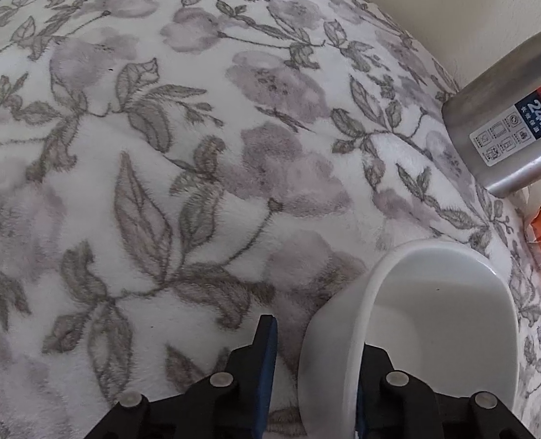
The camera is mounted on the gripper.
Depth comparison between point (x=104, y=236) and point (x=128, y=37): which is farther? Point (x=128, y=37).
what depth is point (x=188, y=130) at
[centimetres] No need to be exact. 15 centimeters.
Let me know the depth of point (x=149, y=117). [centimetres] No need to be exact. 15 centimeters.
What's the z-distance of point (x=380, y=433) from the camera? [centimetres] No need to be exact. 6 centimeters.
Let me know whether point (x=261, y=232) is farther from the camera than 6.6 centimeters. Yes.
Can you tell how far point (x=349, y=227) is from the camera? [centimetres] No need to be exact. 16 centimeters.
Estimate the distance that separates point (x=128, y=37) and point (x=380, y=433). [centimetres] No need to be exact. 25 centimeters.
